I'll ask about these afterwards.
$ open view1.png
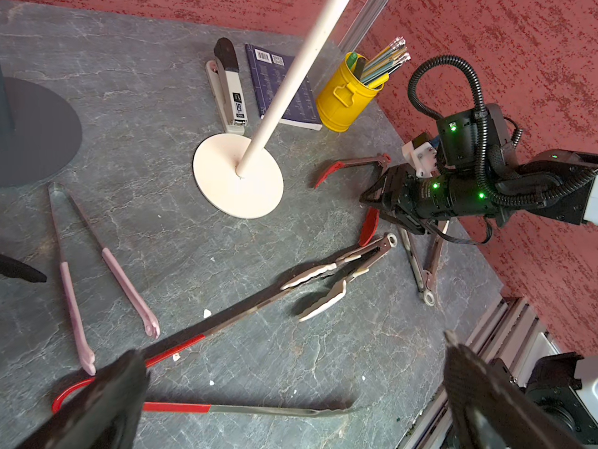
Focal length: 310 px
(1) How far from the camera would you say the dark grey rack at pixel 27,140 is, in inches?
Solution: approximately 13.2 inches
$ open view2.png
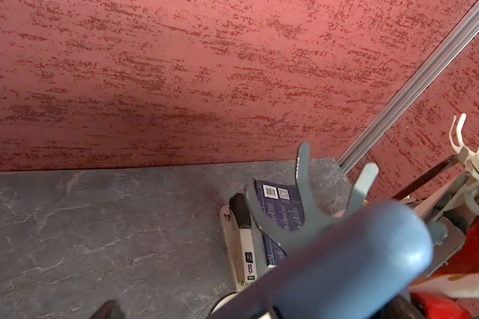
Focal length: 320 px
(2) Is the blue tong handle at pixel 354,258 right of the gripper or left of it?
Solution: right
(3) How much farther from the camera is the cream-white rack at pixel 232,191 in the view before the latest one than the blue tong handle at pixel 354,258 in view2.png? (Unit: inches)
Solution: 14.2 inches
